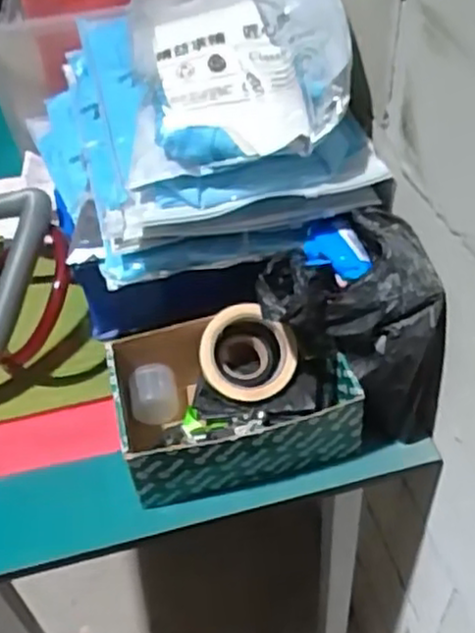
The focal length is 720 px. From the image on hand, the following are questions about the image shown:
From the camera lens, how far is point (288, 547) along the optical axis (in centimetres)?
148.4

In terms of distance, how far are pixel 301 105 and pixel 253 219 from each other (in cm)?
12.6

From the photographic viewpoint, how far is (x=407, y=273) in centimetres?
68.8

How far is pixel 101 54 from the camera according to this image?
960mm

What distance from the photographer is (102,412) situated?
854 millimetres

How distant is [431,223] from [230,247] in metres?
0.219

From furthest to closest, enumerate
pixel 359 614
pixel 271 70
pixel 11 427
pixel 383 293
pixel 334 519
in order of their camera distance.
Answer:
1. pixel 359 614
2. pixel 334 519
3. pixel 11 427
4. pixel 271 70
5. pixel 383 293

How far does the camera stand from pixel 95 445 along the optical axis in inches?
31.94

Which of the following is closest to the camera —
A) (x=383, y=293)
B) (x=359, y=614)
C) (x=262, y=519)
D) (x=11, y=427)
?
(x=383, y=293)

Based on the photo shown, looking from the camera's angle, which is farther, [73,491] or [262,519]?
[262,519]

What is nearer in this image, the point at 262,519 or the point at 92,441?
the point at 92,441

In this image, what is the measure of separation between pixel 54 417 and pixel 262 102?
42.9 centimetres

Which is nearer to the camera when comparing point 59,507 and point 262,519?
point 59,507

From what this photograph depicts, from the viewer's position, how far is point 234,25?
0.771 meters

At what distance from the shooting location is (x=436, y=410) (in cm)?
76.3

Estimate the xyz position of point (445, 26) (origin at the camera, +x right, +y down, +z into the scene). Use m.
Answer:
(0.177, -0.247, 0.615)

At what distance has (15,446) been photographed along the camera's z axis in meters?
0.829

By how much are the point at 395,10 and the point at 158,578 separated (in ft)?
3.951

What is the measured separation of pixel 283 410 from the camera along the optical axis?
0.768 metres

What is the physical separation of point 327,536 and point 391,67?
725 millimetres

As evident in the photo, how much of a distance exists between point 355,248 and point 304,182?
9.6cm

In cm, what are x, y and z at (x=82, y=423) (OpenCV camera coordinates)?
(-18.0, 12.5, 84.5)

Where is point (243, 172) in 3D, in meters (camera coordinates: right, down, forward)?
(0.007, -0.149, 0.753)
